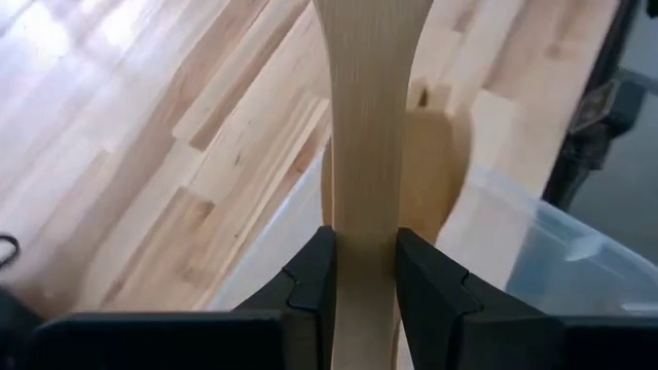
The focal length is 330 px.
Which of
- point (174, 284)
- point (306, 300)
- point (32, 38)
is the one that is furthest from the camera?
point (32, 38)

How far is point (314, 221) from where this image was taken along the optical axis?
33.7 centimetres

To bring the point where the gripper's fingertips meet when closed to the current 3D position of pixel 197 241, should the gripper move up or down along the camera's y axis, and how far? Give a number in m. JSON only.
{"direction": "down", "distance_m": 0.033}

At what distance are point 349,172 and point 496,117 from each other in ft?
1.094

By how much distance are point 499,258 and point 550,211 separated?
0.076 metres

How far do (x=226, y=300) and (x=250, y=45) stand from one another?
28.2 centimetres

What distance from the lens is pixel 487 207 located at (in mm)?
342

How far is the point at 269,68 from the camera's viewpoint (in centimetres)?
37.9

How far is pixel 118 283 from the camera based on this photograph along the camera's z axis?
0.319 metres

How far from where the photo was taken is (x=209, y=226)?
334 millimetres

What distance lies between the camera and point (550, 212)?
34.0 centimetres

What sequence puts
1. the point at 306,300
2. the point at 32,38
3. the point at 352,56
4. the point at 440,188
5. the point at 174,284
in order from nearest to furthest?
the point at 306,300, the point at 352,56, the point at 440,188, the point at 174,284, the point at 32,38

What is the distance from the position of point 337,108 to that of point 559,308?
13.68 inches

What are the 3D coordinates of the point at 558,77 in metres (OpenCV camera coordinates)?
(0.263, -0.128, 0.382)

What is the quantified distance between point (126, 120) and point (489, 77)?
1.343 ft

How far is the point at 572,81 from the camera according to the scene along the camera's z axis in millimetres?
381

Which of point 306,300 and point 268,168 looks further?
point 268,168

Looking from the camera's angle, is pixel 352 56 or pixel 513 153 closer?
pixel 352 56

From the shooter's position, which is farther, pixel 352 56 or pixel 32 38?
pixel 32 38

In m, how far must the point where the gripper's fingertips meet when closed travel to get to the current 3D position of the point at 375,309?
0.020

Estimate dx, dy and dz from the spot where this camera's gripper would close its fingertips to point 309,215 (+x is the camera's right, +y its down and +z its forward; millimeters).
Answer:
(-32, 8, 229)

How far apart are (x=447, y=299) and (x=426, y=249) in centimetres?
2.5

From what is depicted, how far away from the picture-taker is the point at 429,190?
16.3 cm

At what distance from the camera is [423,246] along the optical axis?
87 millimetres

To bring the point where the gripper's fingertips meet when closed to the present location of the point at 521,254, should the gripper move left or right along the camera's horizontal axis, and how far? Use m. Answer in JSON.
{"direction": "right", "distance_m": 0.180}

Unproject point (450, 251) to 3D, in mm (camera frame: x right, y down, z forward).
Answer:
(118, 62, 330)

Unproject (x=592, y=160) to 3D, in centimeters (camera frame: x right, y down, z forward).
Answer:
(26.0, -2.7, 32.8)
